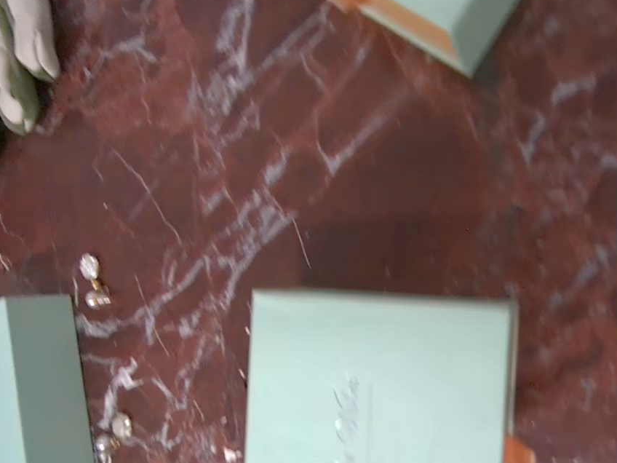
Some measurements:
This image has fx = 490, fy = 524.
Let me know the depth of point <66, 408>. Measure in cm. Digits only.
26.1
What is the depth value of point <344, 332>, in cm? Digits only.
16.5
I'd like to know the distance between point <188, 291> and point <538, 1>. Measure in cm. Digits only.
18.7
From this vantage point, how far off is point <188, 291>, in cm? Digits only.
24.3
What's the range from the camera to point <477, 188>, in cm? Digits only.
18.2
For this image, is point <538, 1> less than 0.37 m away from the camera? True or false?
true
